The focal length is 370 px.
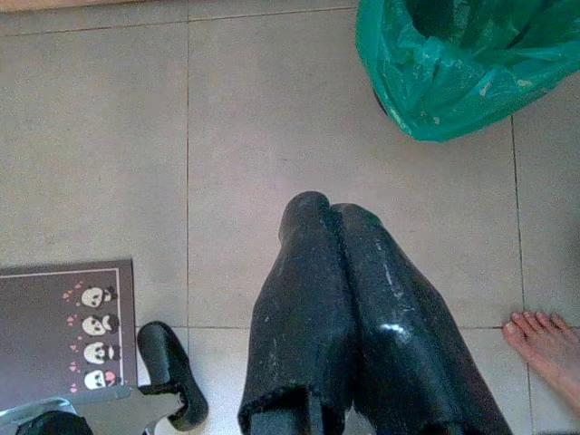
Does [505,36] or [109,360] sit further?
[109,360]

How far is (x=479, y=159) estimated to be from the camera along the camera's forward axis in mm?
652

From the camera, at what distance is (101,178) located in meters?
0.707

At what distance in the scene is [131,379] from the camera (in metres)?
0.665

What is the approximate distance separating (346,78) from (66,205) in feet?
1.957

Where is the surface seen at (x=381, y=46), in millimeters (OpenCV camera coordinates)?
(111, -212, 458)

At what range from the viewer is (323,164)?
66.3cm

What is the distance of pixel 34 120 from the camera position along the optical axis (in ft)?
2.426

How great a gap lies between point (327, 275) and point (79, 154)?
0.796 m

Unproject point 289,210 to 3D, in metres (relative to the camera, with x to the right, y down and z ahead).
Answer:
(-0.001, -0.001, 0.087)

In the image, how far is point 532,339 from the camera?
2.016ft

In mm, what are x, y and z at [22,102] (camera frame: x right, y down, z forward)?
(-567, -232, 748)

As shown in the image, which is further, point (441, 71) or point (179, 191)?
point (179, 191)

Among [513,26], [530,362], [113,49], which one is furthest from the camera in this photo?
[113,49]

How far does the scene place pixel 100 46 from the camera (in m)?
0.740

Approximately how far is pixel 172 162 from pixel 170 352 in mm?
352

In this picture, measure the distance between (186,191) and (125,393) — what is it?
1.142 feet

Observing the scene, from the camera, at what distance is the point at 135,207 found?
693 millimetres

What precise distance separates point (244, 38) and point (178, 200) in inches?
13.50

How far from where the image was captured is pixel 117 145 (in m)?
0.710

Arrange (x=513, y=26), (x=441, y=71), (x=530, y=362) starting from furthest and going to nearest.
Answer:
(x=530, y=362), (x=513, y=26), (x=441, y=71)

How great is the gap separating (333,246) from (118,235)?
71.2cm

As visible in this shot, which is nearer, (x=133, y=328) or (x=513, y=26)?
(x=513, y=26)
